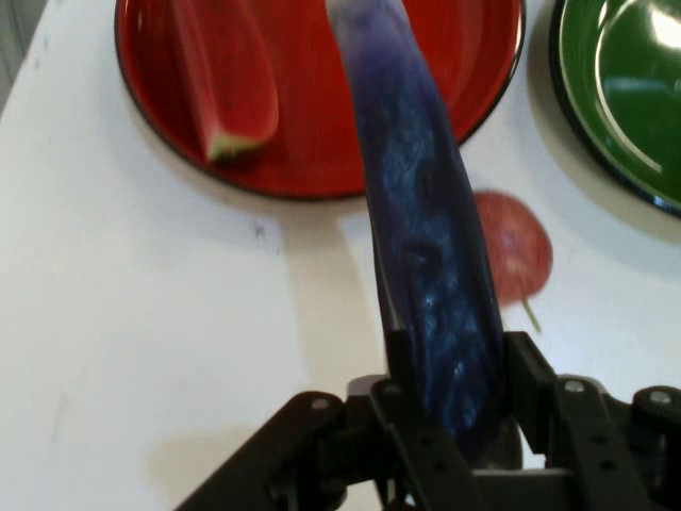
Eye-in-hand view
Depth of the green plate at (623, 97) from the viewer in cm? ~39.5 centimeters
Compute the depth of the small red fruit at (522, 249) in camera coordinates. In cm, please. ~32.6 centimeters
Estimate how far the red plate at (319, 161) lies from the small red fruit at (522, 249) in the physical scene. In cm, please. ~13.5 centimeters
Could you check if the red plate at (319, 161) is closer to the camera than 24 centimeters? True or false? false
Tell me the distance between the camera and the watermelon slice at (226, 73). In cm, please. ~34.4 centimeters
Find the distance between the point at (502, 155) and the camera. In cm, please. ~39.5 centimeters
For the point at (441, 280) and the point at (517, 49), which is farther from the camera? the point at (517, 49)
